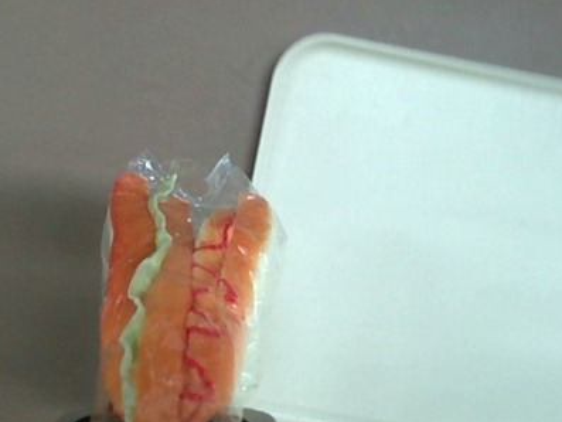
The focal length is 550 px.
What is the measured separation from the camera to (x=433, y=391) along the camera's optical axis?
1.283 feet

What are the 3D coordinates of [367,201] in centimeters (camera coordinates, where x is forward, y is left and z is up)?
(36.8, -5.5, 0.6)

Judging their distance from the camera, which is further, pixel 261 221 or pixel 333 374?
pixel 333 374

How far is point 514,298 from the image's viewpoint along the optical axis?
38.9 centimetres

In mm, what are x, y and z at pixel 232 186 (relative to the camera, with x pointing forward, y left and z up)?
(174, 16, 8)

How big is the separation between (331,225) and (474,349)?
13.2 cm

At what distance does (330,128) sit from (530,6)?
14.7 cm

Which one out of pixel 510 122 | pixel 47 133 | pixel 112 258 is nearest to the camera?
pixel 112 258

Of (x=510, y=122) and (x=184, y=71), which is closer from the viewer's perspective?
(x=184, y=71)

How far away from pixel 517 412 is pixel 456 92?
225 millimetres

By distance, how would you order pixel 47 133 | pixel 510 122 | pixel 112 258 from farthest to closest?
1. pixel 510 122
2. pixel 47 133
3. pixel 112 258

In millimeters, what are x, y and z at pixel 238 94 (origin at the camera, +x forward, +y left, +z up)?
(354, 28, 76)

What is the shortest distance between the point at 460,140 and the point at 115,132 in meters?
0.225

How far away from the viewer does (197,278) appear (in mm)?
131

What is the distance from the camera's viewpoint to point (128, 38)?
0.343 m

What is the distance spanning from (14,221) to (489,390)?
0.344m

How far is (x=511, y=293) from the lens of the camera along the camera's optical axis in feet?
1.275

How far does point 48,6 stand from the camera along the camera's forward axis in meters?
0.335

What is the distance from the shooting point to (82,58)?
341 mm

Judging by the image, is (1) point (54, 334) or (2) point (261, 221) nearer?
(2) point (261, 221)

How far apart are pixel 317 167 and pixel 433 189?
0.255ft

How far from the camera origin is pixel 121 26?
34.1 cm

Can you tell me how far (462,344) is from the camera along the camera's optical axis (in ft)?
1.278
